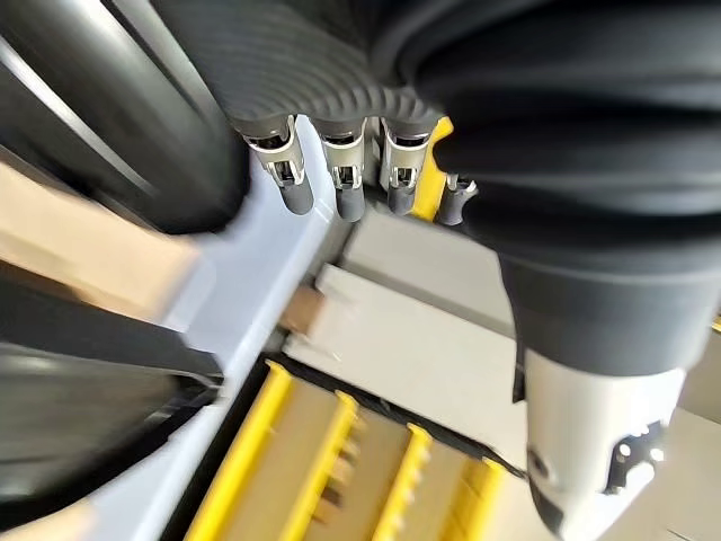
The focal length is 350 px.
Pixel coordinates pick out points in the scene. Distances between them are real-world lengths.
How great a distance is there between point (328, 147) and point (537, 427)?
12.4 cm

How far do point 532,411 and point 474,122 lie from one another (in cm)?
7.5

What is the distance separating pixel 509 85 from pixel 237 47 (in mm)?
59

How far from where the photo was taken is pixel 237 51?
0.255 ft

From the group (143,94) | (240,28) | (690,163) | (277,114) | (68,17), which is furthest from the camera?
(143,94)

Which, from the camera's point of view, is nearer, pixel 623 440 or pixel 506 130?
pixel 506 130

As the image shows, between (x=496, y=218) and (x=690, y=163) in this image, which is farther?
(x=496, y=218)

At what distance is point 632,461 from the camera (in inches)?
3.30

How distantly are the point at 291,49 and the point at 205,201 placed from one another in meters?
0.28

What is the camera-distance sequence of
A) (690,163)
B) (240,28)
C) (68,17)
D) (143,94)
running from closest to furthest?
(690,163) < (240,28) < (68,17) < (143,94)

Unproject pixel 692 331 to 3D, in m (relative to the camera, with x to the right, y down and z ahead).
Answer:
(0.060, 0.007, 0.065)

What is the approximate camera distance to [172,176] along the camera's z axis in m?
0.29

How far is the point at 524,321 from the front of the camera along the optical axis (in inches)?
3.20

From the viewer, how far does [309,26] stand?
6.8 centimetres

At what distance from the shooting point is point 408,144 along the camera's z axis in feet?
0.47

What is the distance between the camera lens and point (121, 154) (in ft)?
0.81

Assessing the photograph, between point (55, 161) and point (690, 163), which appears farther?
point (55, 161)

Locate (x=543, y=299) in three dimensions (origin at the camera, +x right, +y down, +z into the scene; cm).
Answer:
(3.6, 0.2, 7.3)

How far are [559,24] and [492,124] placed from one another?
17mm

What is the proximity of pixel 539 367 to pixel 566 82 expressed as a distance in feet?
0.20

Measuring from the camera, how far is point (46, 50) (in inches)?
7.45

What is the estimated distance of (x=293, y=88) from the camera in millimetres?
86

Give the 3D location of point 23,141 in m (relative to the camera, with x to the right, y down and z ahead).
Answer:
(-0.199, -0.086, 0.201)
